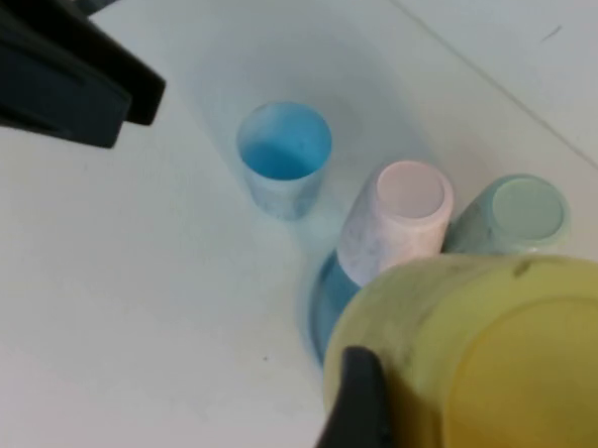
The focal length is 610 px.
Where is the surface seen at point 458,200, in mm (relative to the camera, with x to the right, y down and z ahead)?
(149, -22, 578)

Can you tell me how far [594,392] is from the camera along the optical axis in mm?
109

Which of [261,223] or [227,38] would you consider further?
[227,38]

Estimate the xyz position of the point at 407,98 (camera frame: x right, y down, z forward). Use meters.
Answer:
(0.112, -0.130, 0.635)

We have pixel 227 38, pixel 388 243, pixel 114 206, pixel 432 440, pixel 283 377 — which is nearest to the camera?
pixel 432 440

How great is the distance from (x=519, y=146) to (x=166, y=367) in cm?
39.2

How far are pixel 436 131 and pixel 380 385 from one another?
544 millimetres

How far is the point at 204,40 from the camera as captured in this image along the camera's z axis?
666 millimetres

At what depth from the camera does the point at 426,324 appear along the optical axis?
0.12m

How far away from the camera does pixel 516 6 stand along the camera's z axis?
587mm

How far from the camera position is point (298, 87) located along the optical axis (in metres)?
0.64

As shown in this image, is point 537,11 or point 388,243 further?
point 537,11

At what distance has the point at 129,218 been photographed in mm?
559

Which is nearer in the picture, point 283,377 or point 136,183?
point 283,377

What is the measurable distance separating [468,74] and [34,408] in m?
0.52

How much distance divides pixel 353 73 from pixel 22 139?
1.107 feet

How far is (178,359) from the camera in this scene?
498 millimetres

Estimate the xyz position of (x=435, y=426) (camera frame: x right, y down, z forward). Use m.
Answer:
(0.023, 0.033, 0.102)

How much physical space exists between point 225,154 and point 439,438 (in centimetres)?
51.2

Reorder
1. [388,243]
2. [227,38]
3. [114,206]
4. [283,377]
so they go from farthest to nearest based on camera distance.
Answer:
[227,38] → [114,206] → [283,377] → [388,243]

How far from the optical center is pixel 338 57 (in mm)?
660

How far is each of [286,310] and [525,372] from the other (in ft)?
1.37

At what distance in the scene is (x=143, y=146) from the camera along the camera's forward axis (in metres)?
0.59
